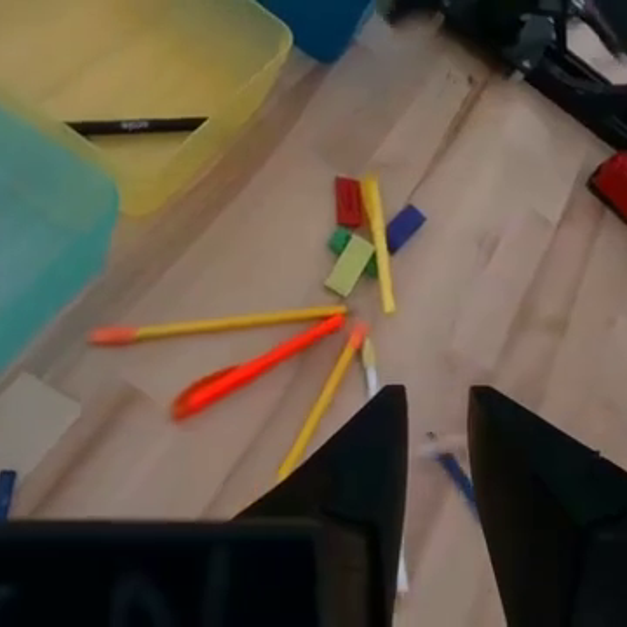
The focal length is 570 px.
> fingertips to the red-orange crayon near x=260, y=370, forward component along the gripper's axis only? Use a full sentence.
For the fingertips to be even with the red-orange crayon near x=260, y=370, the arm must advance 24.9 cm.
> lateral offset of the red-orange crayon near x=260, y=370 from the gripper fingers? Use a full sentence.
The lateral move that lines the hand up with the red-orange crayon near x=260, y=370 is 10.1 cm left.
